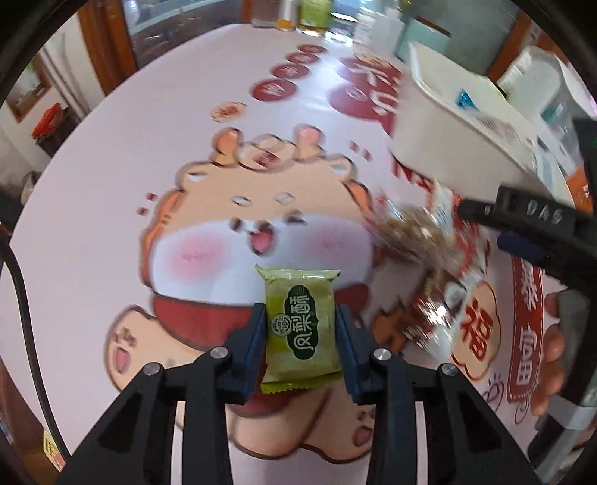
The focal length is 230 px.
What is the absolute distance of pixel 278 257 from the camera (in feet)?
0.483

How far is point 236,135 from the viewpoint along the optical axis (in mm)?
184

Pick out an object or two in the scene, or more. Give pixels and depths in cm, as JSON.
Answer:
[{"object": "brown-white wrapper", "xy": [437, 313], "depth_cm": 13.1}, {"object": "white bin", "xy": [429, 131], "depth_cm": 13.9}, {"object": "worktop", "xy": [112, 157], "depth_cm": 16.6}]

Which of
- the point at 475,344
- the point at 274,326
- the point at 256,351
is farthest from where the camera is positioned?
the point at 475,344

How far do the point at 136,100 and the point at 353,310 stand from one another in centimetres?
36.1

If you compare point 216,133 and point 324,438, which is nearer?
point 324,438

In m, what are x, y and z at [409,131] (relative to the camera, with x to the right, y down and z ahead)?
(0.093, -0.101, 0.154)

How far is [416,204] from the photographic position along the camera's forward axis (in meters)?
0.177

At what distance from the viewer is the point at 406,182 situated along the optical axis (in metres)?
0.185

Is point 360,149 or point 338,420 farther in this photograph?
point 360,149

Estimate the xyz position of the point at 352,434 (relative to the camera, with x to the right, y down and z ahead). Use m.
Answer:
(0.036, 0.117, 0.110)

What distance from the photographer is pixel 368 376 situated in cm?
6.8

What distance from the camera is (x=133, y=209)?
0.487ft

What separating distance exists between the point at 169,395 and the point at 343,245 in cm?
13.4

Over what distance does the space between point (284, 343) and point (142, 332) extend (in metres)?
0.098

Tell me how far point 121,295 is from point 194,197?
9.1 centimetres

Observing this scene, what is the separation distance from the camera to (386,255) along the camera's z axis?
0.156m

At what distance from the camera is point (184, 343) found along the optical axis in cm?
12.1
